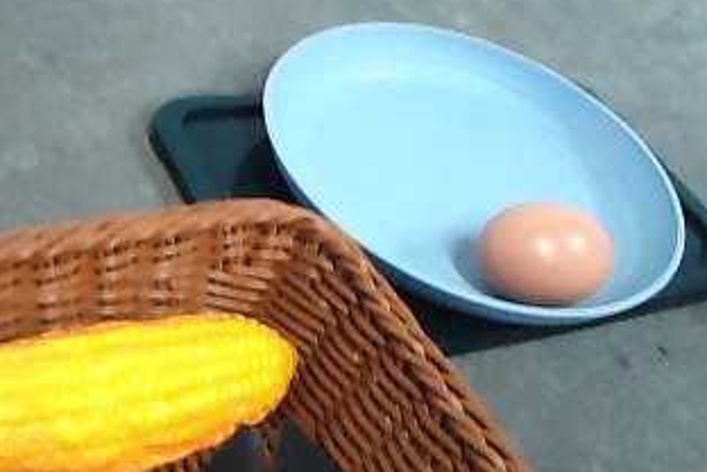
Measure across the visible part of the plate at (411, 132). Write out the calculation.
Actual span: about 20.2 cm
Opposite edges: (269, 73), (672, 275)
Span in pixels = sqrt((672 - 269)^2 + (275 - 73)^2) = 451 px
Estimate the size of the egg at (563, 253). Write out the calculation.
Actual span: about 5.6 cm
Opposite edges: (479, 253), (612, 253)
Span in pixels = 612 - 479 = 133 px
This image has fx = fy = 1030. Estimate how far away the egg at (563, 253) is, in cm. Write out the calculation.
Distance = focal length * actual span / span in pixels = 1030 * 5.6 / 133 = 43.4 cm
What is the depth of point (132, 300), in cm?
34.5
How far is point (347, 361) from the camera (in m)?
0.344
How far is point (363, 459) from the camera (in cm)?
33.2
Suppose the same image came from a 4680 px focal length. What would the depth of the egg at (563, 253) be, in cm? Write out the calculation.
Distance = focal length * actual span / span in pixels = 4680 * 5.6 / 133 = 197.1 cm
